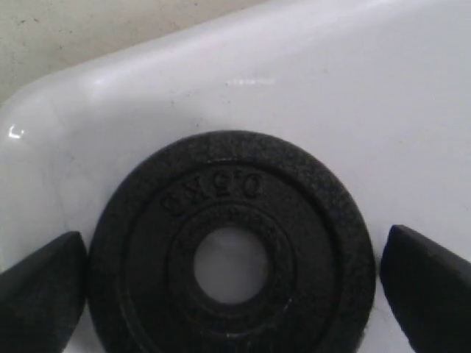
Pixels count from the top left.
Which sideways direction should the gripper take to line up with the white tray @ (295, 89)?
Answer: right
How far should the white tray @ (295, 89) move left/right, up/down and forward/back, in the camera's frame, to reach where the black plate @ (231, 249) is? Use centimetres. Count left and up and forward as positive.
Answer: (+2.3, -5.5, -1.1)
